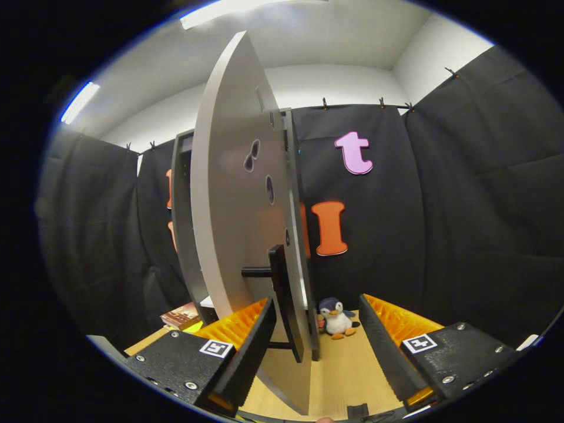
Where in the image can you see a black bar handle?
(282, 294)

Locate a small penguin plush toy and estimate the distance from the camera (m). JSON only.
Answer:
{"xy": [338, 318], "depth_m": 0.630}

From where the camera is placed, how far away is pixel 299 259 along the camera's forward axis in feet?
1.500

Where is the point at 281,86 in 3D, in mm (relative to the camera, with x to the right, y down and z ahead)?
(-60, -1145, 1227)

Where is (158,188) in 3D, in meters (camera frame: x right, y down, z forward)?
(-0.874, -0.190, 1.135)

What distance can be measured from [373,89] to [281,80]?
77.4 centimetres

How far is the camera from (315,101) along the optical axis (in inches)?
46.03

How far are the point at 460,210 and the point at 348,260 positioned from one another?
653 millimetres

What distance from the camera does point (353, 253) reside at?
937 mm

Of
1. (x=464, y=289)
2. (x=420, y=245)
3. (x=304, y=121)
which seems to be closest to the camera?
(x=464, y=289)

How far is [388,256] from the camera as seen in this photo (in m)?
0.884

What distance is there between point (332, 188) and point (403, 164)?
44.3 centimetres

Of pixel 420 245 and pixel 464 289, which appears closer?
pixel 464 289

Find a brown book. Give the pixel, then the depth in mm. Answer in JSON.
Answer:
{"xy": [181, 316], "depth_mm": 709}

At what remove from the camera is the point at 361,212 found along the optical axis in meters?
0.937

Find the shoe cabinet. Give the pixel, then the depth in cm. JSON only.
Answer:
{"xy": [183, 223], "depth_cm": 55.4}

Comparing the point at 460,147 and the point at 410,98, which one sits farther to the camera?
the point at 410,98

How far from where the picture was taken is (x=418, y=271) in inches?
32.52

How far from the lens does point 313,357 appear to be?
49.5 centimetres

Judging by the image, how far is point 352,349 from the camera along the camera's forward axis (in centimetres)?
49.3

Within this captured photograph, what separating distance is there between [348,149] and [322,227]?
50.9 cm
